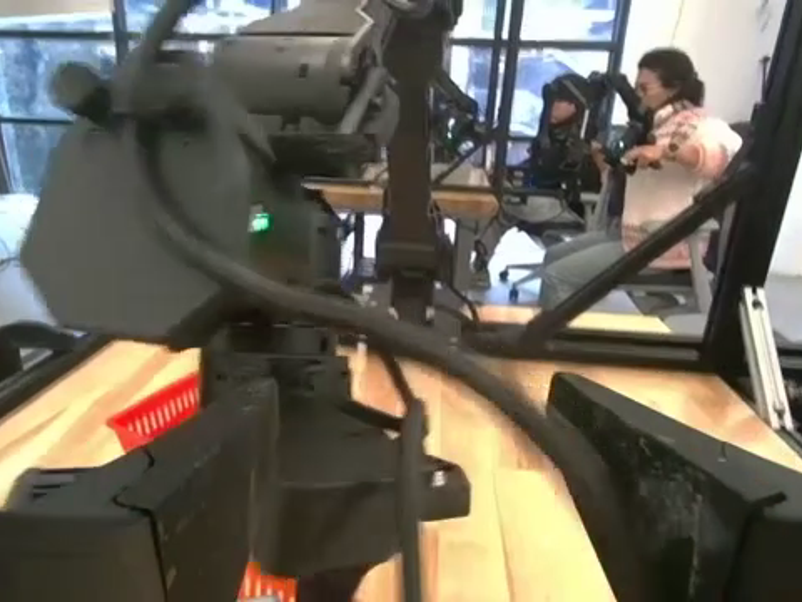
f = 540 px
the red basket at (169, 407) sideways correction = 178 mm to the left
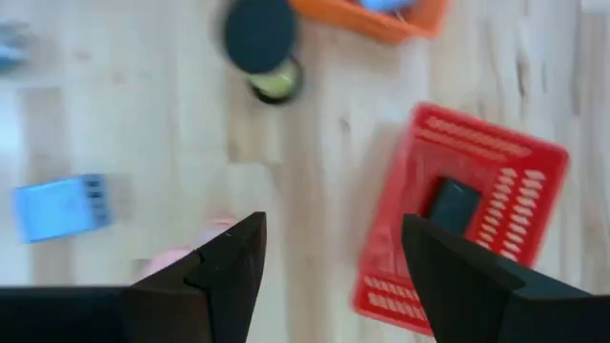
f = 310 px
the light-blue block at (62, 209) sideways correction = 201 mm to the left
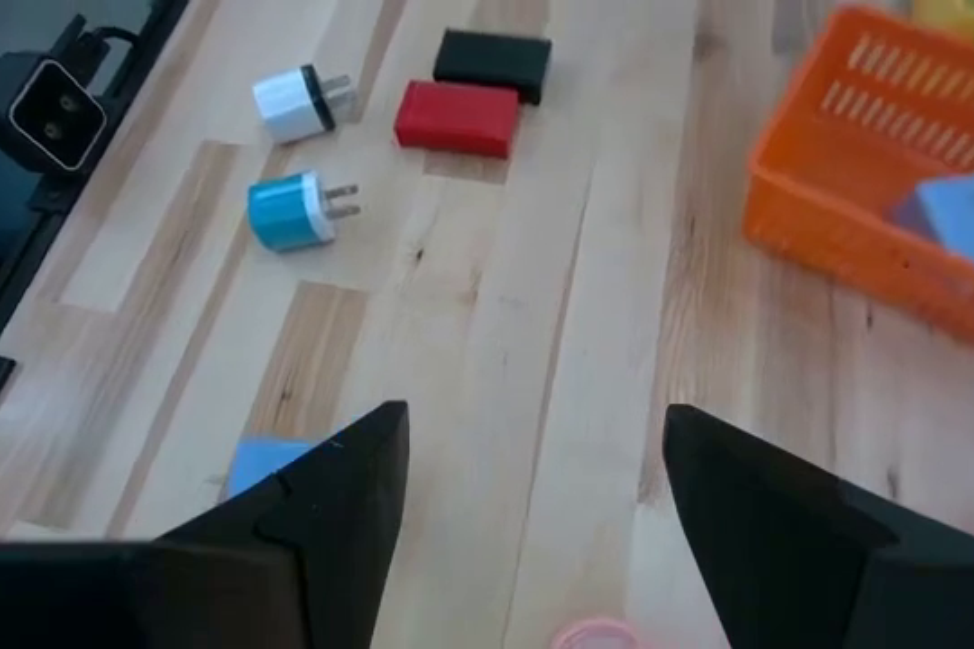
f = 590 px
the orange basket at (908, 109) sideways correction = 199 mm to the right
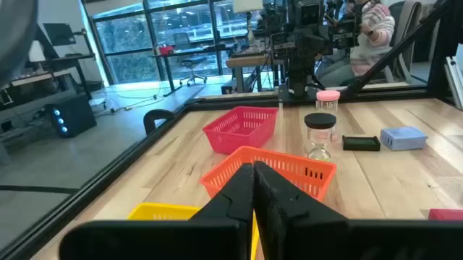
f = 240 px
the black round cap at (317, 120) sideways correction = 115 mm to the right
